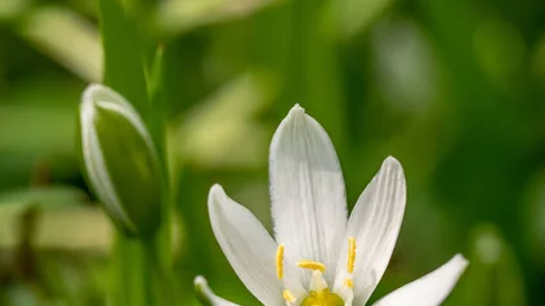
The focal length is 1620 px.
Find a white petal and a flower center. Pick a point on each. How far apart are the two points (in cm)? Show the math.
White petal: pixel (307, 190), depth: about 17.4 cm
Flower center: pixel (318, 287), depth: about 17.8 cm
Offset across the image: about 1.0 cm
Depth offset = 17.8 - 17.4 = 0.4 cm
Distance = sqrt(offset across the image^2 + depth offset^2) = sqrt(1.0^2 + 0.4^2) = 1.1 cm
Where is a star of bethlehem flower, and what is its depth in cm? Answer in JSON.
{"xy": [318, 253], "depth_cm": 17.7}
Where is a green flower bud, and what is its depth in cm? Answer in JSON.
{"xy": [120, 161], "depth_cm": 17.1}
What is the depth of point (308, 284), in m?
0.180
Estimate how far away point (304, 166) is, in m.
0.173
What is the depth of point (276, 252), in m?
0.172
